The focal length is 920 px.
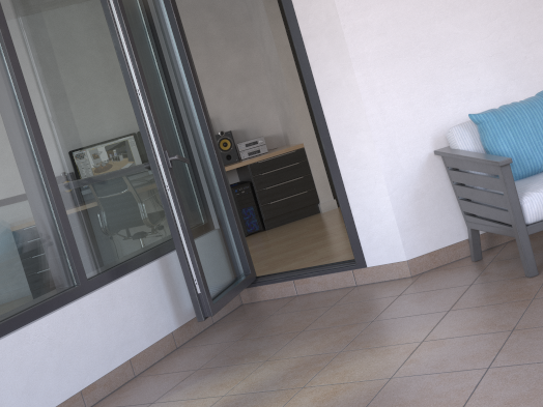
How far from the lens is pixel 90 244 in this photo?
476cm

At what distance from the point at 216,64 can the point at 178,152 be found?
15.6 feet

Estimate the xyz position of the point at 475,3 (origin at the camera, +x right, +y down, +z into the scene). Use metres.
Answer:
(1.17, -1.15, 5.25)

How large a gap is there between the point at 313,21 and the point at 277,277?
1568 mm

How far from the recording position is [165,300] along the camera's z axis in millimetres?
5106

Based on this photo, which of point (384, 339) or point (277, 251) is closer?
point (384, 339)

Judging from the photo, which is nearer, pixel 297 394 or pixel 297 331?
pixel 297 394

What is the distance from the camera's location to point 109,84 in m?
5.15

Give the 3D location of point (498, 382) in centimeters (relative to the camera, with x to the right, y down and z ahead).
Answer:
(80, 63, 326)

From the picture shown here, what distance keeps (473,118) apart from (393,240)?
0.82 meters

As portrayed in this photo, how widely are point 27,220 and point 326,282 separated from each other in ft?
6.10

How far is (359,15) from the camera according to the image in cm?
506

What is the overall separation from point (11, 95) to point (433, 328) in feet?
7.54

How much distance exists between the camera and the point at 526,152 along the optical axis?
4.79m

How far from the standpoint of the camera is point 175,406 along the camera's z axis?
4076 mm

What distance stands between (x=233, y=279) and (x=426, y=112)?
1.49 metres

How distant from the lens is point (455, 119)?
5.23 m

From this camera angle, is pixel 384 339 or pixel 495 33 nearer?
pixel 384 339

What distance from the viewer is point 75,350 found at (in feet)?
14.6

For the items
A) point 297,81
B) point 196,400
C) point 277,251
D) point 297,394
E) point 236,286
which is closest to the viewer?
point 297,394

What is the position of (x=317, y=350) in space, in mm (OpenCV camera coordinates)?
(215, 686, 4295)

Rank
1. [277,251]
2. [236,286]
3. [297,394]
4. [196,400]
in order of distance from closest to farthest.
[297,394] < [196,400] < [236,286] < [277,251]

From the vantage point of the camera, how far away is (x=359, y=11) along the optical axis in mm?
5052
